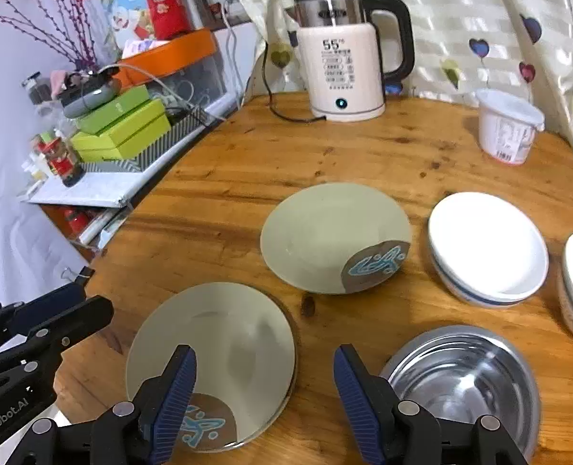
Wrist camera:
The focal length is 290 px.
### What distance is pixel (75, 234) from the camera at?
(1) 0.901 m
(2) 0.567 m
(1)

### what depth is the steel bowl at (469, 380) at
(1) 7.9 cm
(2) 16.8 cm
(2)

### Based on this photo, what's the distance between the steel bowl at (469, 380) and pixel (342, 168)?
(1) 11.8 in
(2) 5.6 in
(1)

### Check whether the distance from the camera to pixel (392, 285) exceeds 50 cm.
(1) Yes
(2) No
(2)

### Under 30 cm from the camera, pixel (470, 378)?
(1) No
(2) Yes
(2)

